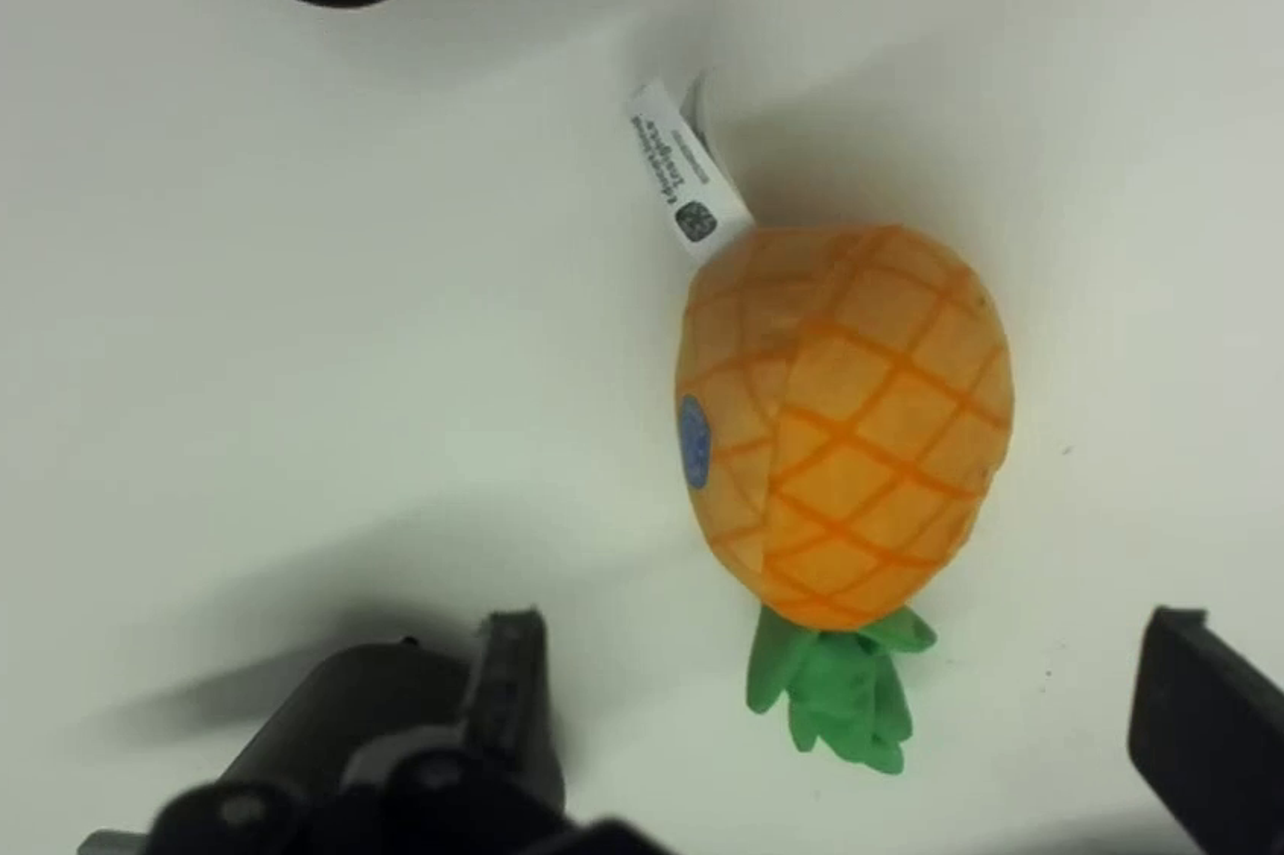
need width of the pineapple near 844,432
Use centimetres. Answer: Roughly 7.6 centimetres.
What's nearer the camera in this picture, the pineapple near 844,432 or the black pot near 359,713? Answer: The pineapple.
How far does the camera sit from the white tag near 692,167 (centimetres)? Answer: Roughly 26.9 centimetres.
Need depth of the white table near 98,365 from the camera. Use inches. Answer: Roughly 15.2 inches.
